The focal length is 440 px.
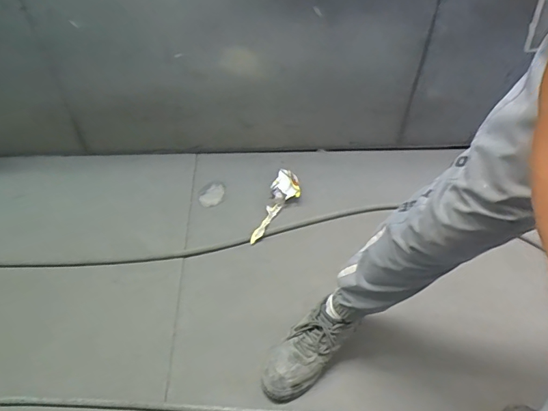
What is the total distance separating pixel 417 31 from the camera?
104.4 centimetres

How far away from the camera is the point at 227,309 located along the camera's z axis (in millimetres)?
977

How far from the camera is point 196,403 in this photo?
0.841 meters

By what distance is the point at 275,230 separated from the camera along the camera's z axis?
1.104 metres

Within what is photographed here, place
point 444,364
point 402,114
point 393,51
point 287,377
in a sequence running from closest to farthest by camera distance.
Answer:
1. point 287,377
2. point 444,364
3. point 393,51
4. point 402,114

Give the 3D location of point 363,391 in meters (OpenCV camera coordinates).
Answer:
(0.179, 0.374, 0.876)

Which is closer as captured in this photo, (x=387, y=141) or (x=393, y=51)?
(x=393, y=51)

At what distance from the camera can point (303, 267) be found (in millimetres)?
1062

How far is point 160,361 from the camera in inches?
35.26

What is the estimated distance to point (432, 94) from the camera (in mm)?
1158

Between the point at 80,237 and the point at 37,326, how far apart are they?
0.258 m

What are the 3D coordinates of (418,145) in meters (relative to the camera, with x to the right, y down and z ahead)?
(0.416, -0.174, 1.255)

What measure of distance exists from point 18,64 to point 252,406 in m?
0.886

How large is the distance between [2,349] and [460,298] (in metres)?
0.994

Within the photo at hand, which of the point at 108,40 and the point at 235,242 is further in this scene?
the point at 235,242

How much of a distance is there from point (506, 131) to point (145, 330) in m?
0.779

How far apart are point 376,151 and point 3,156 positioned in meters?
1.039

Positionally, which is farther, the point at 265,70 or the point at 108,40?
the point at 265,70

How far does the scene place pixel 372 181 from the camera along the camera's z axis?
1204 millimetres

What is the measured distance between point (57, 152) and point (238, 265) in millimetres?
621

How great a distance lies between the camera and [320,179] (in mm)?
1217

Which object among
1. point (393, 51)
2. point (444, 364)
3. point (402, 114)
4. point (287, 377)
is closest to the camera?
point (287, 377)

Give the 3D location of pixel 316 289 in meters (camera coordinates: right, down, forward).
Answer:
(0.100, 0.199, 1.038)
